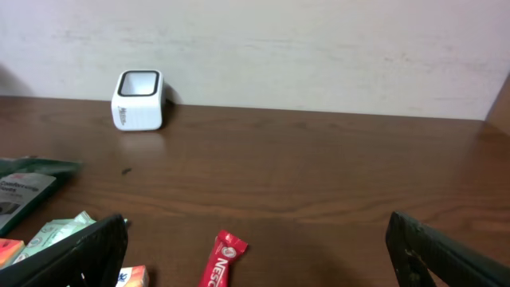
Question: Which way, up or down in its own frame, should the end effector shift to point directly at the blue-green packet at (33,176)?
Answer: The gripper should go down.

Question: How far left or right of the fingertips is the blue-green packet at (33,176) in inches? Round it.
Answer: About 12 inches left.

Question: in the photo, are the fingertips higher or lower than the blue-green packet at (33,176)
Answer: In the photo, the fingertips appear lower than the blue-green packet at (33,176).

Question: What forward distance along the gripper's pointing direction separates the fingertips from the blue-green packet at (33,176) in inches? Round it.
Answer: 9 inches more.

